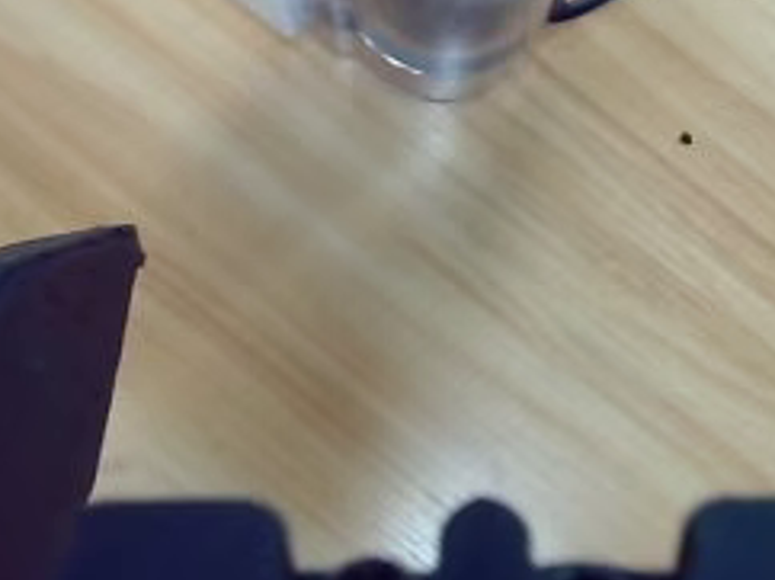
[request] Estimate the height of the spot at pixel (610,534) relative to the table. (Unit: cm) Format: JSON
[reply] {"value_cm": 0.0}
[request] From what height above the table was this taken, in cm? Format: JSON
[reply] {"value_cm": 33.6}
